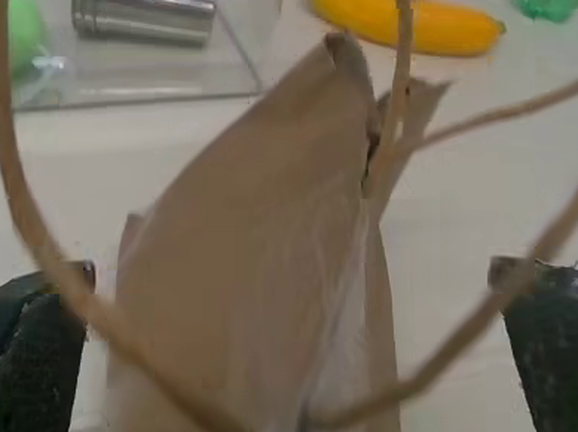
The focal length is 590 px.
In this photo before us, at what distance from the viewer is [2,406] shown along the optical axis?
65 mm

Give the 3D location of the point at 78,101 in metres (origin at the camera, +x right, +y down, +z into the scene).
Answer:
(-0.130, -0.070, 0.357)

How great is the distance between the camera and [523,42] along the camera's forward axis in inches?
21.22

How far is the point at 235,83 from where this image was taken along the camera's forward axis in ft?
1.32

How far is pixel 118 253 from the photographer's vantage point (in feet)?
0.90

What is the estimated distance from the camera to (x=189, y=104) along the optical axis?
0.38 m

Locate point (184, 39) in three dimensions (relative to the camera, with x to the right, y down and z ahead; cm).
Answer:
(-7.3, -12.4, 41.3)

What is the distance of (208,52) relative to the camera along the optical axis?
1.378 feet

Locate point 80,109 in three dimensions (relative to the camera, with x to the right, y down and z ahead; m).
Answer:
(-0.129, -0.066, 0.359)

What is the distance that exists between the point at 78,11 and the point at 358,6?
21.6 cm

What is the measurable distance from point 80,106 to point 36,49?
4.1cm

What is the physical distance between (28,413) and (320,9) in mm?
462

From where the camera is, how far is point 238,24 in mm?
425

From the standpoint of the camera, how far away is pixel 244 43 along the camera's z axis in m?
0.43

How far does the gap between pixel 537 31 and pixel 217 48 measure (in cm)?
31.4

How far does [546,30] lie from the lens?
22.33 inches

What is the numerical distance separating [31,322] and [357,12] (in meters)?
0.44

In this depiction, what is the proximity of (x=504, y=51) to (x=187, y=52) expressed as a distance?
0.27m
